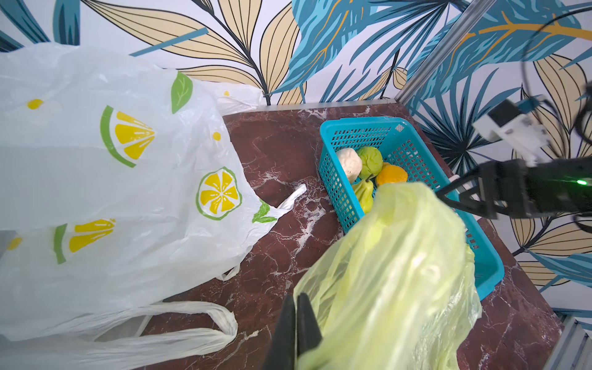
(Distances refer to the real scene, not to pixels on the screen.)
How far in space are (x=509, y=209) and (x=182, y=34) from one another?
53.0 cm

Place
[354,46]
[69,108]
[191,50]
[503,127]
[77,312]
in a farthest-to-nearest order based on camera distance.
[354,46], [191,50], [503,127], [69,108], [77,312]

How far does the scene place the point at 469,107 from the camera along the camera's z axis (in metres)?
0.626

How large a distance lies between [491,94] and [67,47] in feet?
2.852

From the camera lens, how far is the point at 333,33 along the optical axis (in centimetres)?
46.8

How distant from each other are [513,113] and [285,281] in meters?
0.393

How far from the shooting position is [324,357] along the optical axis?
0.204 ft

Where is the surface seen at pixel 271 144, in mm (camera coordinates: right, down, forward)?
(-54, -84, 472)

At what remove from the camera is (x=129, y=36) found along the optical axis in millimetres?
323

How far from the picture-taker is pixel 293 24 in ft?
1.357

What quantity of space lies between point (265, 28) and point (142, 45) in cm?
21.2

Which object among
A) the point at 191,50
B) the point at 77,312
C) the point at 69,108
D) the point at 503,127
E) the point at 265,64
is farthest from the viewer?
the point at 265,64

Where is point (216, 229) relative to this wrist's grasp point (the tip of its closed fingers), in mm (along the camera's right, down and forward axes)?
(-92, -1, 146)

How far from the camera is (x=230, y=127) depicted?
45.7 centimetres

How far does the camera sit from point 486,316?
1.462ft

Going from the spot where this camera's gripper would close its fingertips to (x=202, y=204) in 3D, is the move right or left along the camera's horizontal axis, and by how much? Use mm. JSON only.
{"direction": "left", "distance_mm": 104}

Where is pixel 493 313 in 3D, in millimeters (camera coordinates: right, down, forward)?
(435, 266, 454)

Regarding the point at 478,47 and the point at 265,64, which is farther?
the point at 478,47

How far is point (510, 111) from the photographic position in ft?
0.898

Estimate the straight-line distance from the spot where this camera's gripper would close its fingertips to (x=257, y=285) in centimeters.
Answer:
26.3

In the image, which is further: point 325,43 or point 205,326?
point 325,43

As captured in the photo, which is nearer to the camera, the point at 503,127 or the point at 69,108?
the point at 69,108

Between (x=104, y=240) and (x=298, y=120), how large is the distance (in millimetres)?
437

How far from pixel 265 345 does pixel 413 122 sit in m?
0.751

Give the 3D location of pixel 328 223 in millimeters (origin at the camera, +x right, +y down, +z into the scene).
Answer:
(68, 76, 424)

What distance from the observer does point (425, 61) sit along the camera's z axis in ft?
2.239

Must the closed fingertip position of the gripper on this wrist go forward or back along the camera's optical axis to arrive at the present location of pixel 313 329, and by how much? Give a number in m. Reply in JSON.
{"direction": "back", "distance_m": 0.024}
